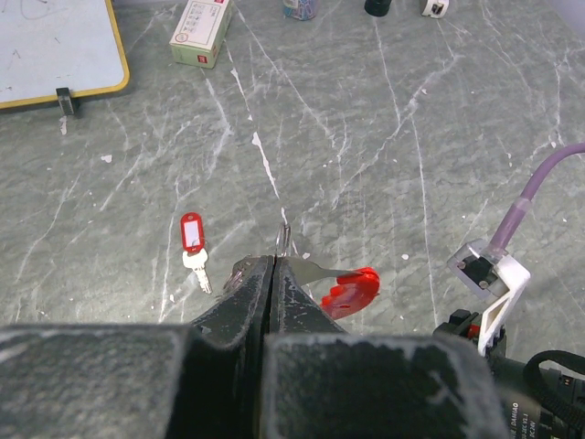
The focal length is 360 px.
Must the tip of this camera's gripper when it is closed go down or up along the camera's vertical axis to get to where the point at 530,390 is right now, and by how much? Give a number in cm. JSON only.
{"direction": "down", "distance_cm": 8.8}

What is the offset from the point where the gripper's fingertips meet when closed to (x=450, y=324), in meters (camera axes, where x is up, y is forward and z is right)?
(-0.056, 0.112, 0.115)

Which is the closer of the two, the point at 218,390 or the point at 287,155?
the point at 218,390

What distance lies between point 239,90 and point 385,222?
0.862 feet

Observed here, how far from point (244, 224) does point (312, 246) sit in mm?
79

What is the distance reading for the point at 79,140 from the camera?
0.426 metres

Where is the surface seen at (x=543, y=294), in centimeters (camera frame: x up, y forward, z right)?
(-8.1, 39.8, 28.3)

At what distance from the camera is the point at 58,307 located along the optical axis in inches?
13.47

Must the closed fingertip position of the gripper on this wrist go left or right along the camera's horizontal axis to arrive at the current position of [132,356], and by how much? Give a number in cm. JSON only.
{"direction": "left", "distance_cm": 1.6}

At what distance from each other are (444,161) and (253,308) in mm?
442

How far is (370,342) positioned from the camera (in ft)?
0.112

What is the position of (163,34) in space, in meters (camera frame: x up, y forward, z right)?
(0.274, 0.518, -0.188)

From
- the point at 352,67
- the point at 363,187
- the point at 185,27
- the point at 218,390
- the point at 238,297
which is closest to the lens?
the point at 218,390

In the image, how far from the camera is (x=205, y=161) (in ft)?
1.412

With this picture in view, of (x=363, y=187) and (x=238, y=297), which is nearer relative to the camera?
(x=238, y=297)

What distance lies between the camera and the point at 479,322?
0.264 metres

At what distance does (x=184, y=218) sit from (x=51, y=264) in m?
0.138

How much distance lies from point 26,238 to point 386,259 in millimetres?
382

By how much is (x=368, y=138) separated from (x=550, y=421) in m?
0.349

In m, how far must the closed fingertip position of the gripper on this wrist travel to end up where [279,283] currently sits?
0.040

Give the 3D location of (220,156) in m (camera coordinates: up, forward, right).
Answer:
(0.079, 0.435, -0.086)

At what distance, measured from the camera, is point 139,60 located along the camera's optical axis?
1.611 ft

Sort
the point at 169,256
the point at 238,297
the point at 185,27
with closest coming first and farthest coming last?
the point at 238,297 < the point at 169,256 < the point at 185,27

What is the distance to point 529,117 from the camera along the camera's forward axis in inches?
20.39

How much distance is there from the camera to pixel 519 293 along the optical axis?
0.240 m

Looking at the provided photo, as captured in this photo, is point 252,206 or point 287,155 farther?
point 287,155

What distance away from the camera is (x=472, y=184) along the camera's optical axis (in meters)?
0.454
